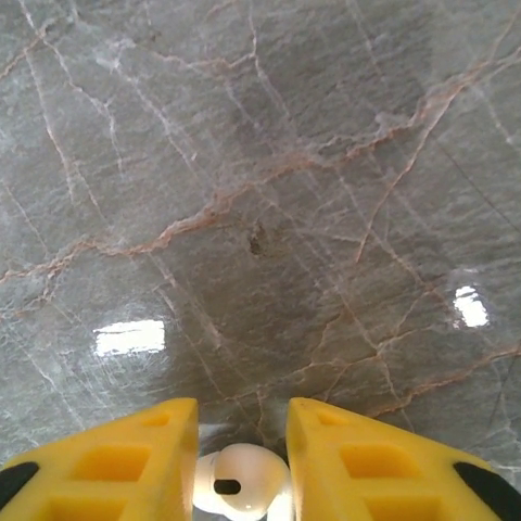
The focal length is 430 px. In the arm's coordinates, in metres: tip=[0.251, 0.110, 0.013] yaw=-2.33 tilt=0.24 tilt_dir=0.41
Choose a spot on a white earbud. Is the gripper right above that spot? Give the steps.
White earbud: at (239, 483)
Spot straight below the gripper: (245, 414)
Offset right in the picture ≈ 0.000 m
Offset up in the picture ≈ -0.013 m
Picture right, in the arm's axes = (cos(yaw), sin(yaw)) = (cos(-2.33), sin(-2.33)) = (-0.688, -0.725)
Picture up, in the arm's axes = (-sin(yaw), cos(yaw)) = (0.725, -0.688)
Move = offset right × picture right + offset up × picture up = 0.000 × (-0.688, -0.725) + (-0.013) × (0.725, -0.688) = (-0.009, 0.009) m
New position = tip + move = (0.251, 0.110) + (-0.009, 0.009) = (0.242, 0.119) m
Distance to move = √((-0.009)² + 0.009²) = 0.013 m
Lined up (within 0.02 m)? 0.013 < 0.02, so yes
